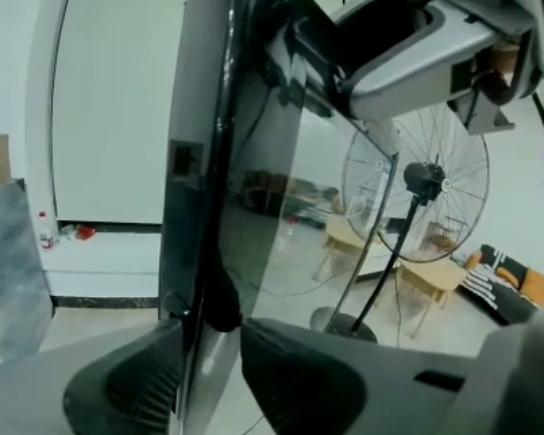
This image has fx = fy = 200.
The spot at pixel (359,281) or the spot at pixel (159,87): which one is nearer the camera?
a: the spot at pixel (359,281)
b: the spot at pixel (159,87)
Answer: b
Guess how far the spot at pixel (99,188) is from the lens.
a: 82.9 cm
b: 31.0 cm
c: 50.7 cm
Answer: a
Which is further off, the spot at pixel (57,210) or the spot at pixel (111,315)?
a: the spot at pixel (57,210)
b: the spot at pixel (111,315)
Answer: b
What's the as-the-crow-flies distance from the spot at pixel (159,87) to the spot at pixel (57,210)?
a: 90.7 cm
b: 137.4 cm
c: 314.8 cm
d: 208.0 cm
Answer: a
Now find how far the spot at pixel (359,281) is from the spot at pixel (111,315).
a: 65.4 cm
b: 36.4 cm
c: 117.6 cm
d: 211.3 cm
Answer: d
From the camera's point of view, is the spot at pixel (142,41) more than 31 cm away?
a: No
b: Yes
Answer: b
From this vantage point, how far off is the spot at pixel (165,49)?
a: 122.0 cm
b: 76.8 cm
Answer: b
